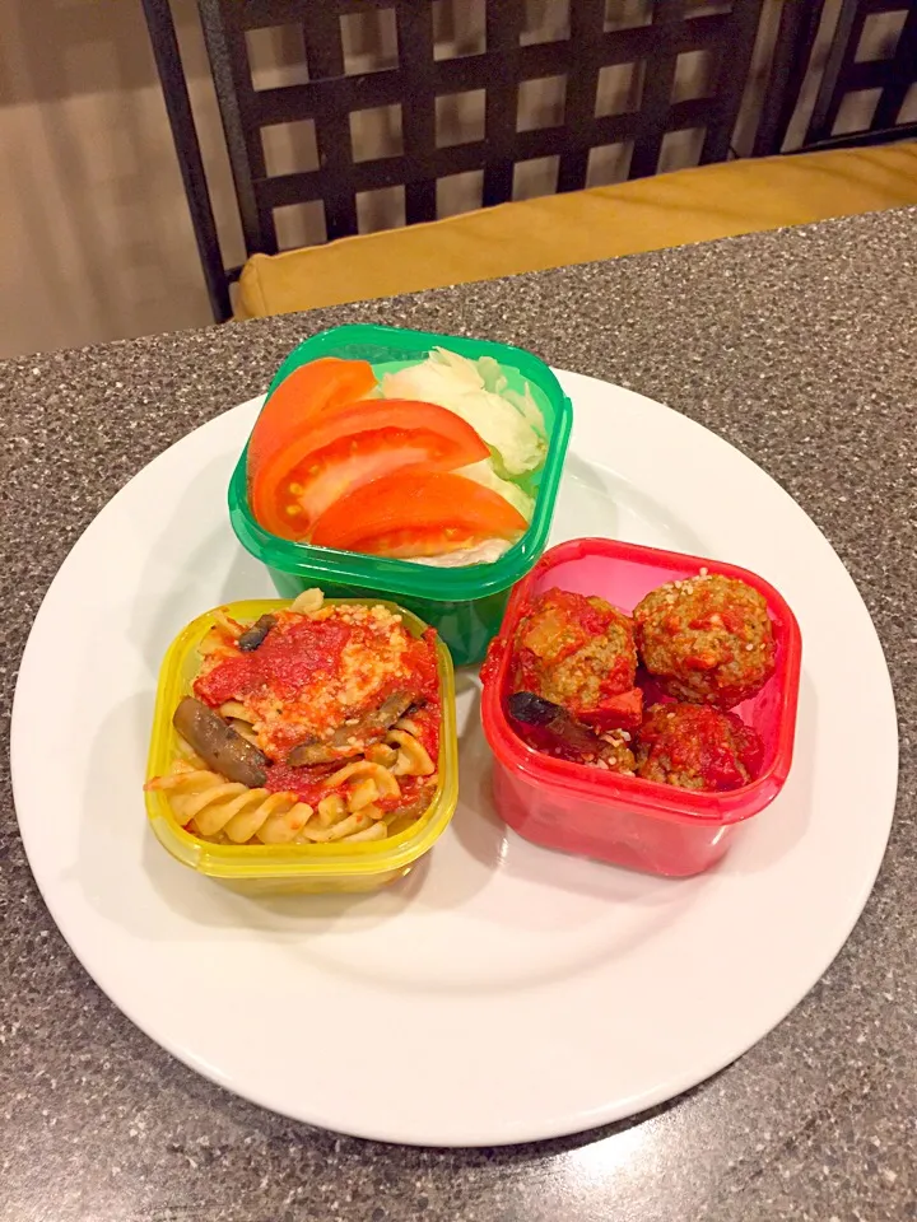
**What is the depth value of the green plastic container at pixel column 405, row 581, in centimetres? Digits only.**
42.2

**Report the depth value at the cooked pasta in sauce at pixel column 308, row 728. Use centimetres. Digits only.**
40.3

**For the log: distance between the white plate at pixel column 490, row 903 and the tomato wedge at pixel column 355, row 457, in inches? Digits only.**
5.5

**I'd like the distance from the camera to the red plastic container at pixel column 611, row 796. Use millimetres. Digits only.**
380

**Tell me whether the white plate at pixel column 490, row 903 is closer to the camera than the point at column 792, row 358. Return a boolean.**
True

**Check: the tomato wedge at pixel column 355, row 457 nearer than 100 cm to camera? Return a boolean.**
True

